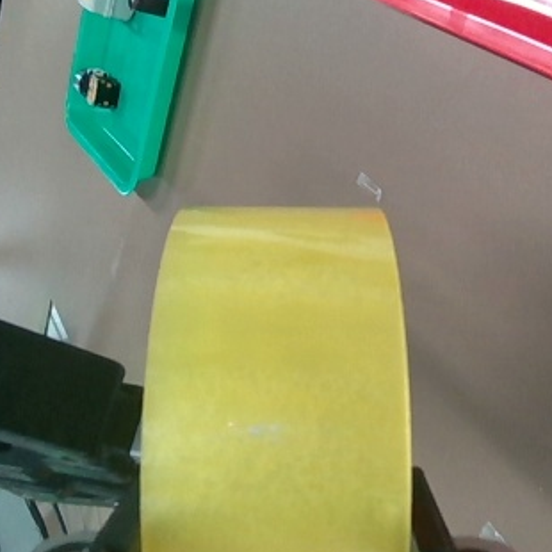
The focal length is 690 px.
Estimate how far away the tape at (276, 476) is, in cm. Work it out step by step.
True size ≈ 4.9 cm
Edges: (143, 438), (408, 438)
Size in the image = 408 - 143 = 265 px
Distance from the camera = focal length * true size / size in the image = 690 * 4.9 / 265 = 12.8 cm
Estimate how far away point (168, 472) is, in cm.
12.5
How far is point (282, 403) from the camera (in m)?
0.13
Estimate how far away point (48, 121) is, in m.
1.06
